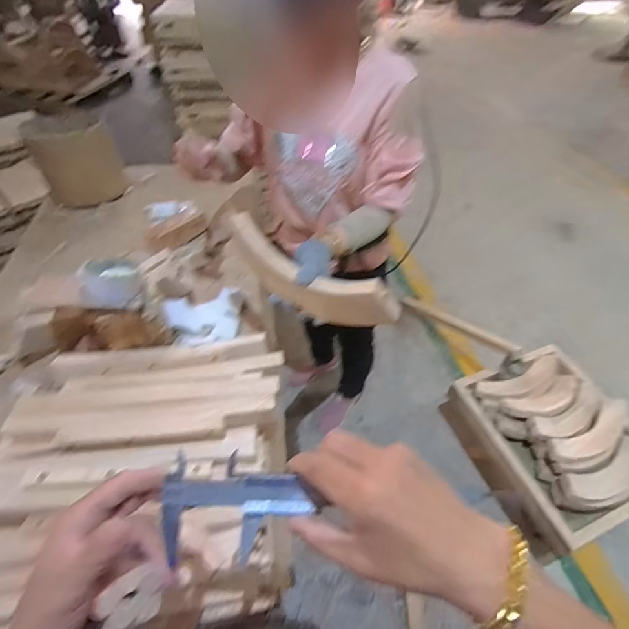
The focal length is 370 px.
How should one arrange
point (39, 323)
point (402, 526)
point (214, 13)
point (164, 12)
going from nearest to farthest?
1. point (402, 526)
2. point (214, 13)
3. point (39, 323)
4. point (164, 12)

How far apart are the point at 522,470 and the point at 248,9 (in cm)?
133.3

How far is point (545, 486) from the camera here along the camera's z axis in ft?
3.743

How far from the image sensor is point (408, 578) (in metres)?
0.214

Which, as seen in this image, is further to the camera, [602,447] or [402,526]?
[602,447]

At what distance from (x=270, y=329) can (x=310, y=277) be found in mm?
349

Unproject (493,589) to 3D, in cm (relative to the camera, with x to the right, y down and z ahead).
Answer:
(10.3, 15.8, 21.9)

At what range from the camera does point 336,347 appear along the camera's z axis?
1.523 m

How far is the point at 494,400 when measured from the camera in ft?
4.063

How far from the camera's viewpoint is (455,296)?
2.042m

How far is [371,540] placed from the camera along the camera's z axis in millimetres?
220

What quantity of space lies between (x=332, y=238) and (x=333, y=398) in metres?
0.963

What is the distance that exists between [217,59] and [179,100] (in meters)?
1.263

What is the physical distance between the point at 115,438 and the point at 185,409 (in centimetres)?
9.6

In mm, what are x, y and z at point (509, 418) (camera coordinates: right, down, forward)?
(628, 334, 1196)

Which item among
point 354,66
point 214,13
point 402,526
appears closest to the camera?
point 402,526

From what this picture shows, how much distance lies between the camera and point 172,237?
0.937 metres

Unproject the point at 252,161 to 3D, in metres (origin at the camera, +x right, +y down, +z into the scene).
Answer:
(-0.149, -0.368, 0.890)

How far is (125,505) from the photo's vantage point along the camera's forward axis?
11.59 inches

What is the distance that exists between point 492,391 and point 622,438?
0.376m

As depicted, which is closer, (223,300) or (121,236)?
(223,300)

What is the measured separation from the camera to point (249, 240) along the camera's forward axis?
23.43 inches

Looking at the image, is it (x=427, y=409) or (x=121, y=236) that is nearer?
(x=121, y=236)
